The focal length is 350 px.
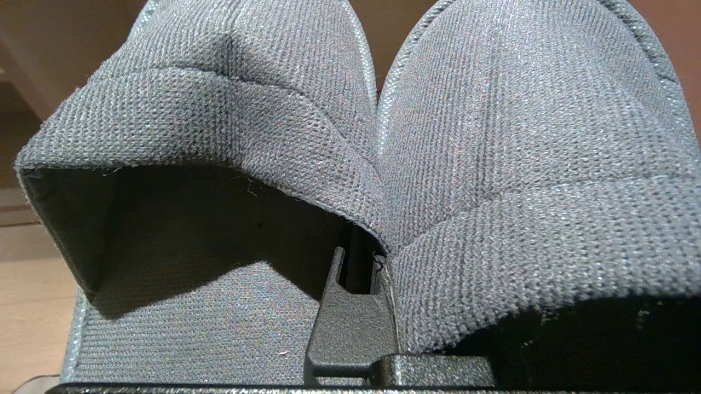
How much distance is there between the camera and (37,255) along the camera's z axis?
0.906 meters

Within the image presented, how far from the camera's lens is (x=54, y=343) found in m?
0.747

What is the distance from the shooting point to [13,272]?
87.5cm

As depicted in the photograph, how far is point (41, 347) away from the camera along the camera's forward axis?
742mm

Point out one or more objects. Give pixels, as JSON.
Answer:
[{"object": "slippers", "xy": [493, 163]}]

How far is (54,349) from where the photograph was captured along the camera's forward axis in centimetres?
73.9

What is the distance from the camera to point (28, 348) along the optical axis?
743 millimetres
